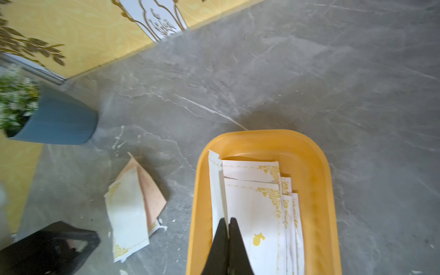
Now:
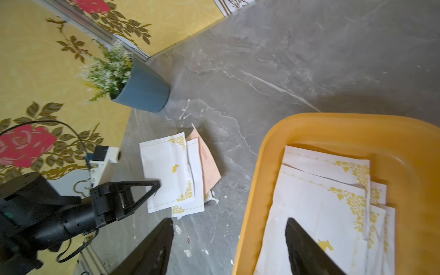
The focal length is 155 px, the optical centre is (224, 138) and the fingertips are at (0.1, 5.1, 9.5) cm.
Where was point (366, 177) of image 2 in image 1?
[278, 174]
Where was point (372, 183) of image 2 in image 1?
[282, 178]
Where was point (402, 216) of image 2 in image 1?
[302, 197]
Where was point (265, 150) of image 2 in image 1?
[202, 168]
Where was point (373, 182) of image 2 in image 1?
[282, 177]
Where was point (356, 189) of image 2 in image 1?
[273, 185]
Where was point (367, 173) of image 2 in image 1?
[278, 171]
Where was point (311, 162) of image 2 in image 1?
[242, 170]
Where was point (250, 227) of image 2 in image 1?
[196, 244]
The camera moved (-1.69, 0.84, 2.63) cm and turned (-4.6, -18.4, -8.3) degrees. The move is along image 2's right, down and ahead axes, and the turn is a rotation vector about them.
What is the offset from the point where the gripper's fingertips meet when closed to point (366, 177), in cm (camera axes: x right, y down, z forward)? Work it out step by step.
Match in image 1: (278, 174)
Lens distortion: small
Corrected for the turn = (278, 174) rotated by (4.6, 18.4, 8.3) degrees = (335, 179)
Disparity in x = 335 - 366 = -31 px
Pixels from centre = 335 - 224 = 111 px
Depth = (focal length × move right - pixels from centre × move ahead) / disparity = (155 × (-1.69) - 111 × 2.63) / (-31) = (-261.95 - 291.93) / (-31) = -553.88 / (-31) = 17.9 cm
Right of the camera ≈ 16.4 cm
Down from the camera ≈ 4.2 cm
Offset = (right, down, depth) - fingertips = (16.4, 4.2, 17.9) - (0.1, 5.1, 9.5) = (16.3, -0.9, 8.4) cm
Between the fingers? no
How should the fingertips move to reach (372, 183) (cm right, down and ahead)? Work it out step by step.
Match in image 1: (282, 178)
Lens distortion: small
Corrected for the turn = (282, 178) rotated by (4.6, 18.4, 8.3) degrees = (339, 184)
Disparity in x = 339 - 372 = -33 px
Pixels from centre = 339 - 224 = 115 px
Depth = (focal length × move right - pixels from centre × move ahead) / disparity = (155 × (-1.69) - 115 × 2.63) / (-33) = (-261.95 - 302.45) / (-33) = -564.4 / (-33) = 17.1 cm
Right of the camera ≈ 16.3 cm
Down from the camera ≈ 4.6 cm
Offset = (right, down, depth) - fingertips = (16.3, 4.6, 17.1) - (0.1, 5.1, 9.5) = (16.2, -0.5, 7.6) cm
Between the fingers? no
